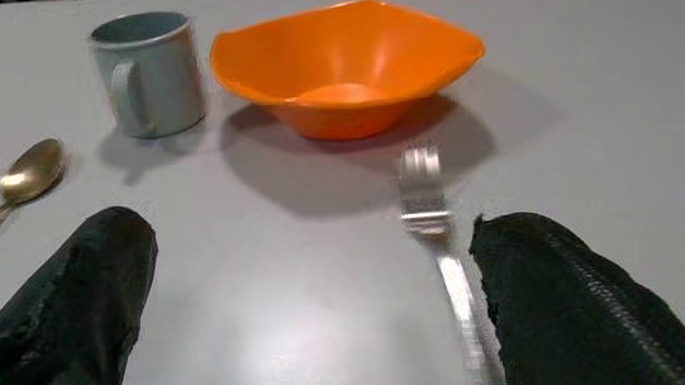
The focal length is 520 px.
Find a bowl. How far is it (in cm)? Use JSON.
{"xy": [337, 71], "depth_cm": 43.4}
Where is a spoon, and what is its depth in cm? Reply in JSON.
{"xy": [36, 172], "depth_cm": 36.3}
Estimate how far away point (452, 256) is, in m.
0.271
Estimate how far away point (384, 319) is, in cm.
24.4
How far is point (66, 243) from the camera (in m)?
0.080
